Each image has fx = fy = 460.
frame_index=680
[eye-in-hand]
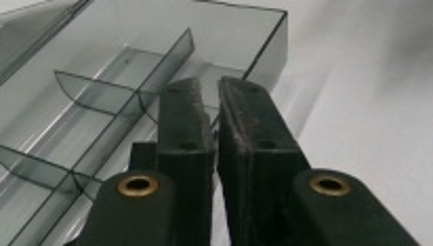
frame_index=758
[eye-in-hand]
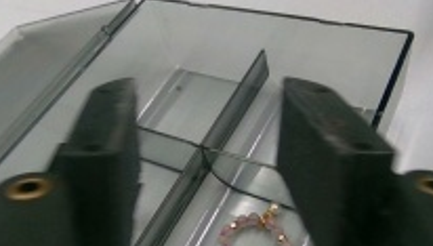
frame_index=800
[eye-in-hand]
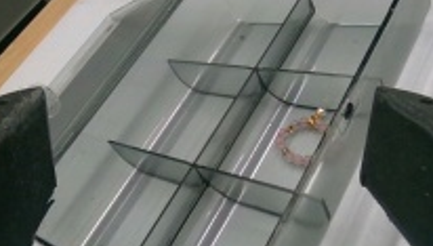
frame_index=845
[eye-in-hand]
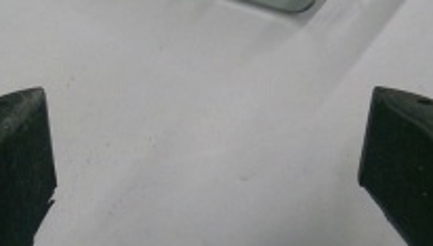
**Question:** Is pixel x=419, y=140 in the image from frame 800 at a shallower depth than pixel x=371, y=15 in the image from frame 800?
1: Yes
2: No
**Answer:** 1

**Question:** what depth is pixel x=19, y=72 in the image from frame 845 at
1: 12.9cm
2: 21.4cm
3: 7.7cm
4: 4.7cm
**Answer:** 2

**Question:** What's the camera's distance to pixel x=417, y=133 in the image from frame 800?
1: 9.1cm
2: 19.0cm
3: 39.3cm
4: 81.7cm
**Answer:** 1

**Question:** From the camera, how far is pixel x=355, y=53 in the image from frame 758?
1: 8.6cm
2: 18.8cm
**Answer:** 2

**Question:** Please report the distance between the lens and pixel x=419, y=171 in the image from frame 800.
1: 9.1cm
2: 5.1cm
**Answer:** 1

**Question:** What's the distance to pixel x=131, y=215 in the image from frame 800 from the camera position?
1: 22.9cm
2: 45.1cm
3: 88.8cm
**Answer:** 1

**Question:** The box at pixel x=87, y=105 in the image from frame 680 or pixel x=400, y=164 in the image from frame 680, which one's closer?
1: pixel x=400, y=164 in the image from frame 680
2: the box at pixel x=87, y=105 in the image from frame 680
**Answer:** 1

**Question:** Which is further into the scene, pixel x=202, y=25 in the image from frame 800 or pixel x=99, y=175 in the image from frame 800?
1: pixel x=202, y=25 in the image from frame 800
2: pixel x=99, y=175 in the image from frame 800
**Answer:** 1

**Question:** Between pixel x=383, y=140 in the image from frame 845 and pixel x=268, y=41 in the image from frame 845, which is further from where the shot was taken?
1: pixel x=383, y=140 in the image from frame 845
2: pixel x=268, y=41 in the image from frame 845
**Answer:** 2

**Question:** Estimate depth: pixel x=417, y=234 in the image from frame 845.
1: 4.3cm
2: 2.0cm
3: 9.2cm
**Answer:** 3

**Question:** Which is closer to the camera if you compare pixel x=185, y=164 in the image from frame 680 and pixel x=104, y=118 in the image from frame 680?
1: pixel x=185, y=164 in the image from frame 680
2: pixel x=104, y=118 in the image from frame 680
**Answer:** 1

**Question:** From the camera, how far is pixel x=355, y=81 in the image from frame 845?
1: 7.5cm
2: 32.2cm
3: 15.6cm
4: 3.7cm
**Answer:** 3

